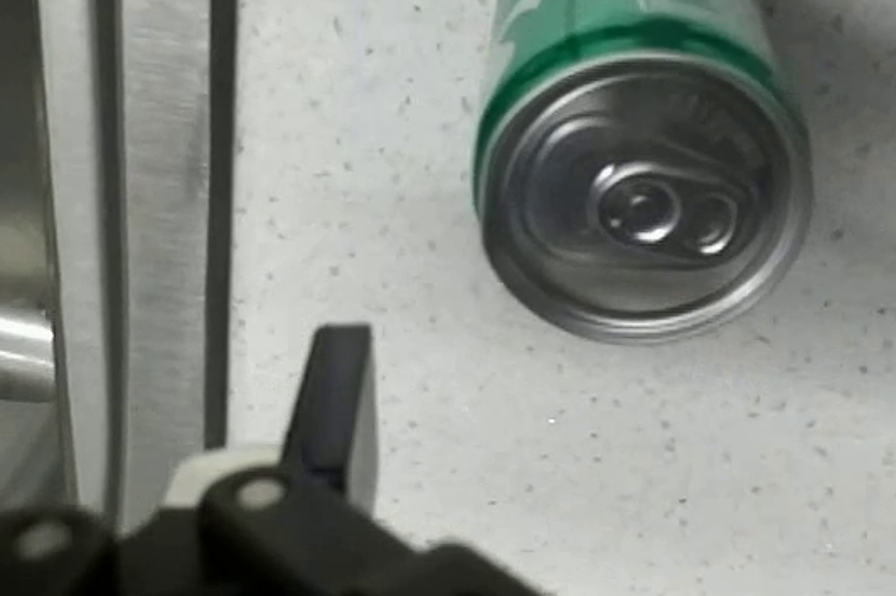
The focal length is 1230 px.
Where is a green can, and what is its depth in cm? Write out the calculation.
Position in the image: (639, 164)
Opposite edges: (477, 136), (784, 85)
Size in the image = √((784 - 477)² + (136 - 85)²) = 311 px
Physical size ≈ 4.9 cm
Distance from the camera = focal length × physical size / size in the image = 1230 × 4.9 / 311 = 19.4 cm
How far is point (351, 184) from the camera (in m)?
0.322
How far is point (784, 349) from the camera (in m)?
0.336
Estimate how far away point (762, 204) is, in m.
0.197
